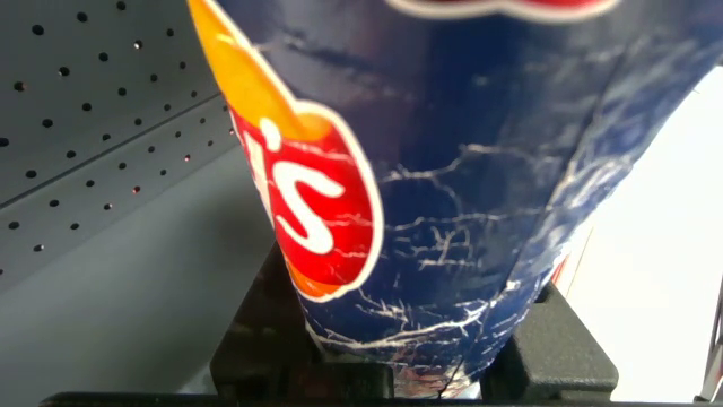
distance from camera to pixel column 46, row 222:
25.3 centimetres
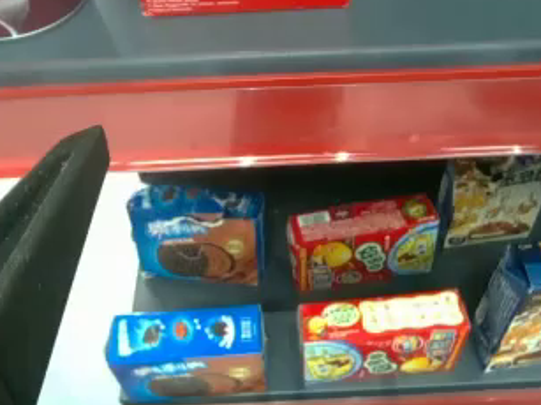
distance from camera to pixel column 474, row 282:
56.5 centimetres
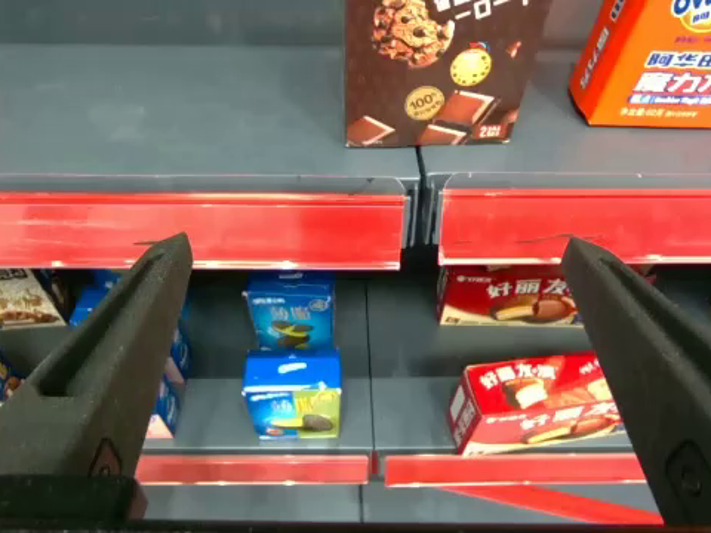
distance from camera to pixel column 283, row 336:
54.7 centimetres
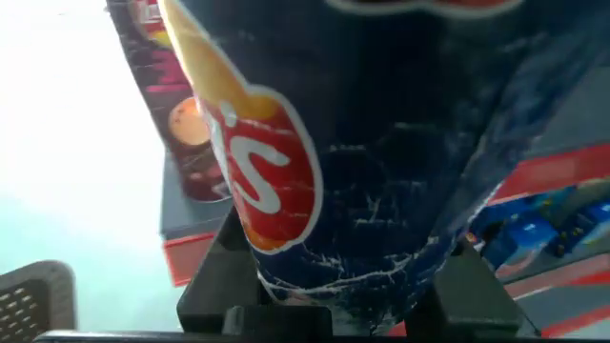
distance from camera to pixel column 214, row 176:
22.2 centimetres
